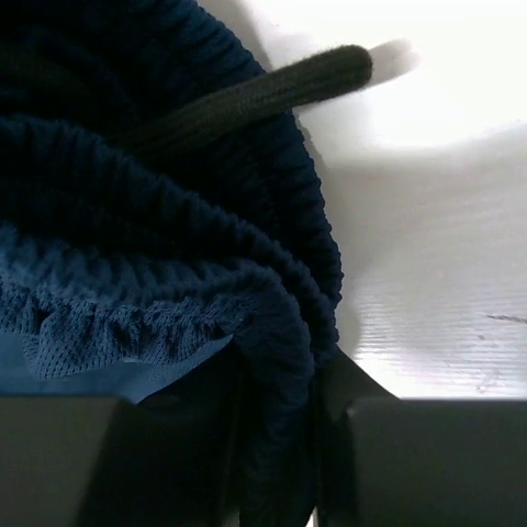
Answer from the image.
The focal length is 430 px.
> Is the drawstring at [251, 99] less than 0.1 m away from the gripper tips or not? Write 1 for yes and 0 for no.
1
